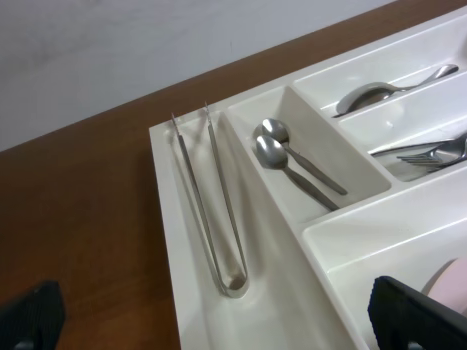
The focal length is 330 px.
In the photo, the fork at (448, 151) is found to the right of the gripper.
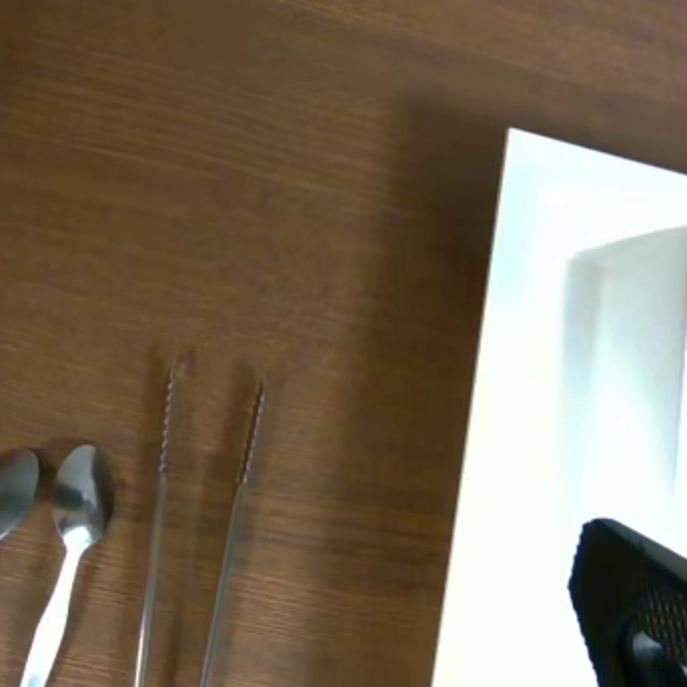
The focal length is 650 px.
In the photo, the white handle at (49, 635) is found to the left of the gripper.
